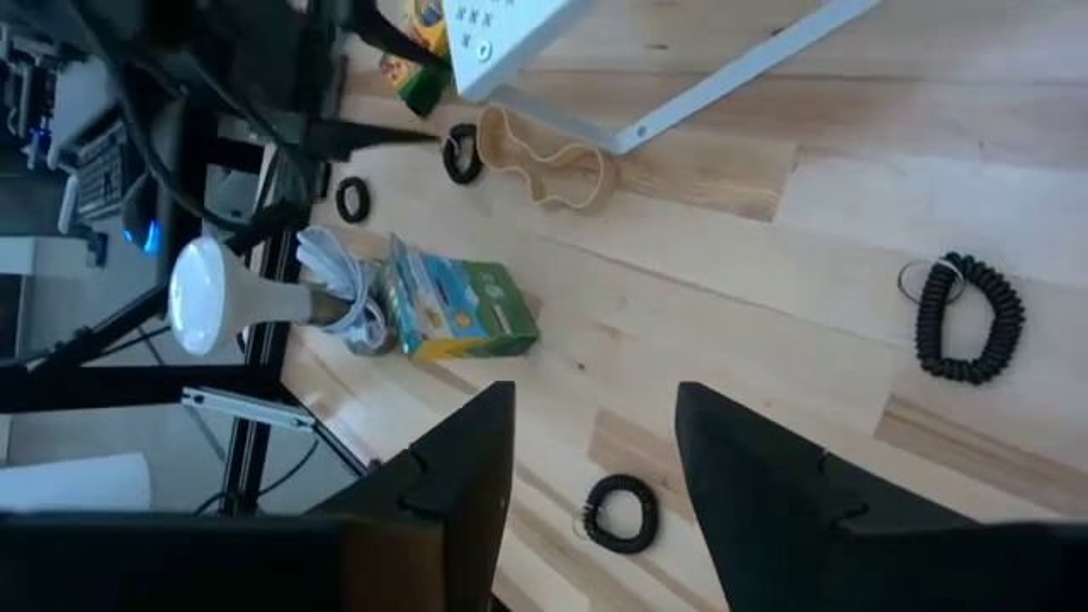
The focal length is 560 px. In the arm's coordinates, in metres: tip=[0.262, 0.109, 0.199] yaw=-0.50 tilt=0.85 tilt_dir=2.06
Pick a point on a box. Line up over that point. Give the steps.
Box: pixel (463, 317)
Where the gripper would land: (876, 370)
Error right in the image ≈ -0.229 m
Error up in the image ≈ 0.032 m
Image right, in the arm's axes = (cos(yaw), sin(yaw)) = (cos(-0.50), sin(-0.50)) = (0.878, -0.479)
Image up, in the arm's axes = (-sin(yaw), cos(yaw)) = (0.479, 0.878)
Move = error right * image right + error up * image up = -0.229 * (0.878, -0.479) + 0.032 * (0.479, 0.878) = (-0.186, 0.138) m
Goal = tip + move = (0.262, 0.109) + (-0.186, 0.138) = (0.076, 0.247) m
Distance to move = sqrt((-0.186)^2 + 0.138^2) = 0.232 m
Lined up to begin with (within 0.02 m)? 0.232 >= 0.02, so no
